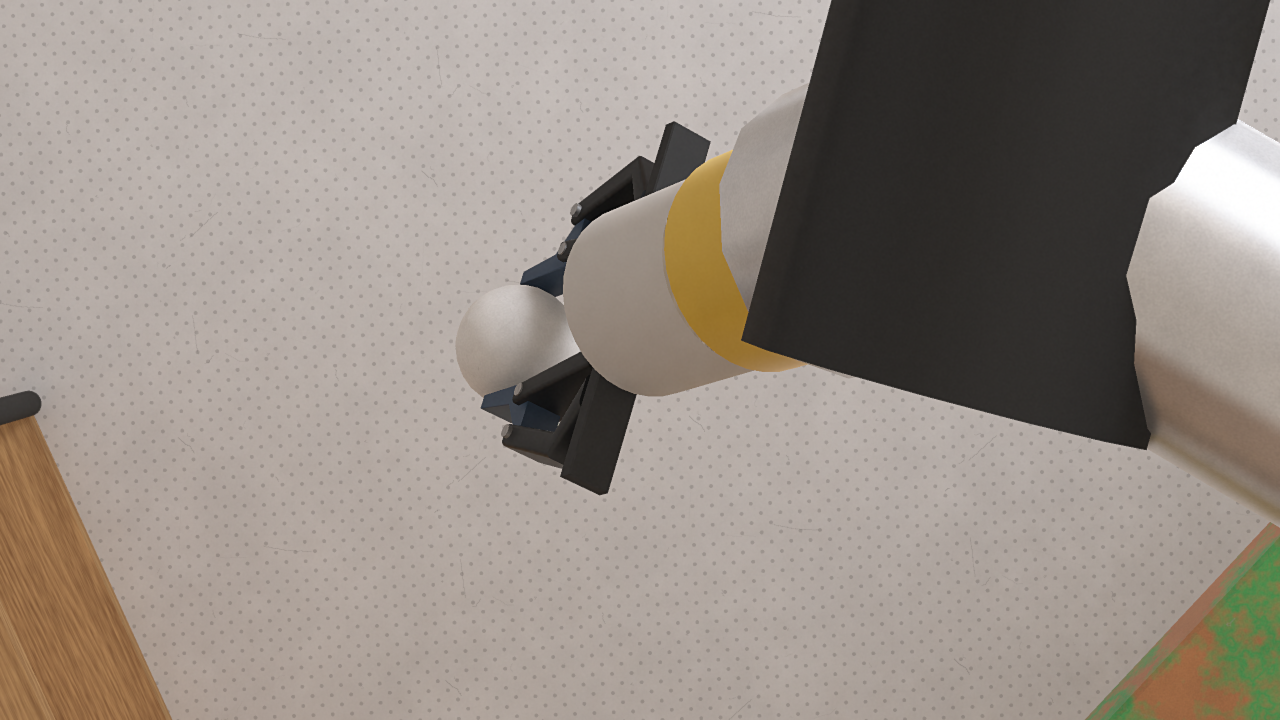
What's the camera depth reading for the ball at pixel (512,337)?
around 823mm
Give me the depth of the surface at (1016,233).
around 579mm
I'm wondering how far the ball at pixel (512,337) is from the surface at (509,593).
around 953mm
